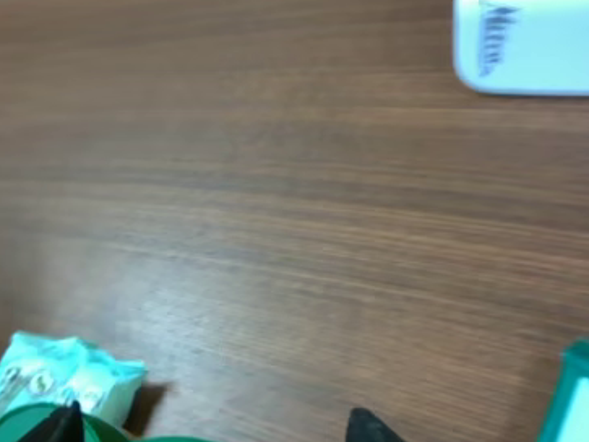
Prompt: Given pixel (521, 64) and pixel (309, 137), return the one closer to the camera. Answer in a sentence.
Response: It's pixel (521, 64).

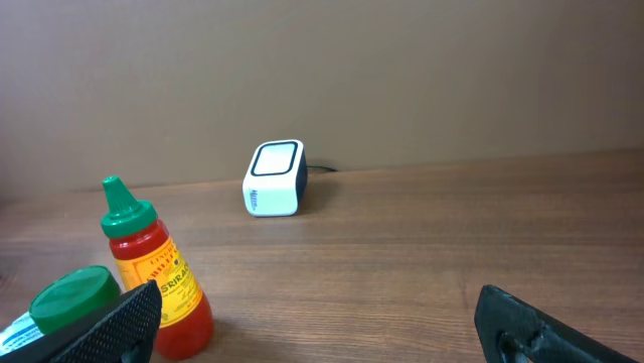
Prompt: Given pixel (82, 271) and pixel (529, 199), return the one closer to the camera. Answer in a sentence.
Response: It's pixel (82, 271).

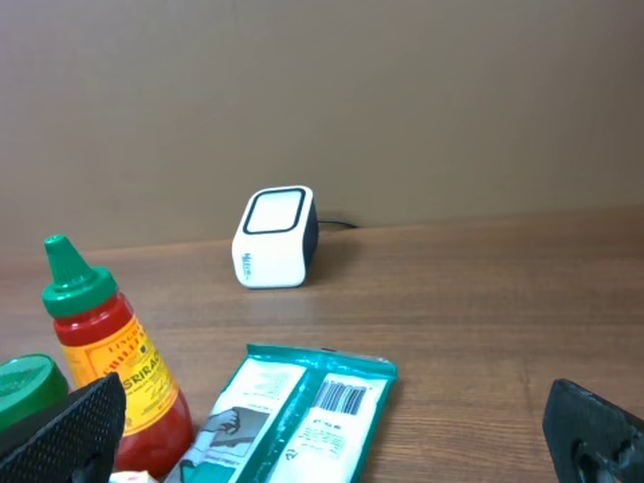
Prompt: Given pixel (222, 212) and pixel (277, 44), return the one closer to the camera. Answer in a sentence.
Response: It's pixel (277, 44).

